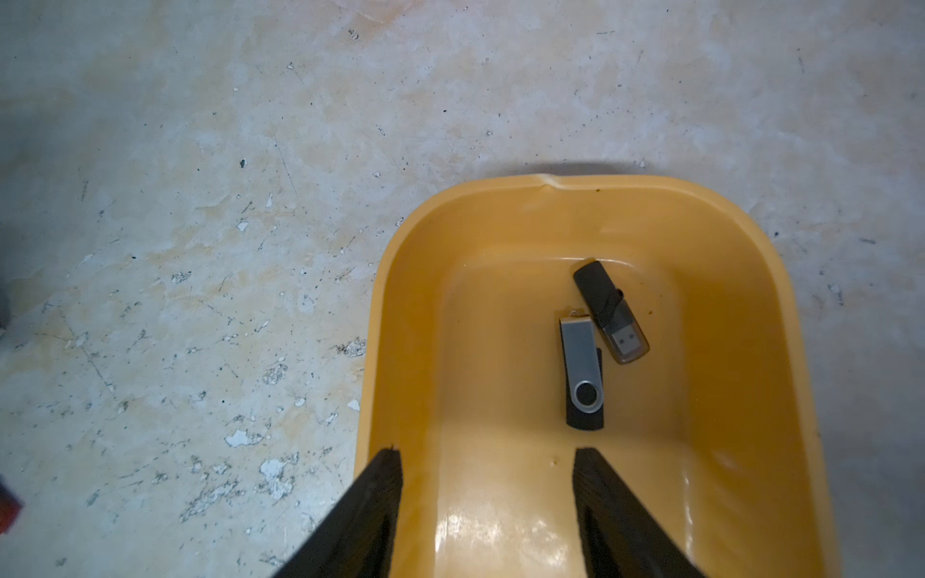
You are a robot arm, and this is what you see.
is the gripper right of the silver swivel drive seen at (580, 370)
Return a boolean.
false
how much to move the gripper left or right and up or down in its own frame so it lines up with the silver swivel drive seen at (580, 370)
right: 5.2 centimeters and down: 2.6 centimeters
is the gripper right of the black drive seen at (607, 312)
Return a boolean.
false
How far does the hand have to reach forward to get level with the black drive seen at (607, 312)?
9.1 centimeters
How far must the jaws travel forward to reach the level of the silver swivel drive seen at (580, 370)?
7.2 centimeters
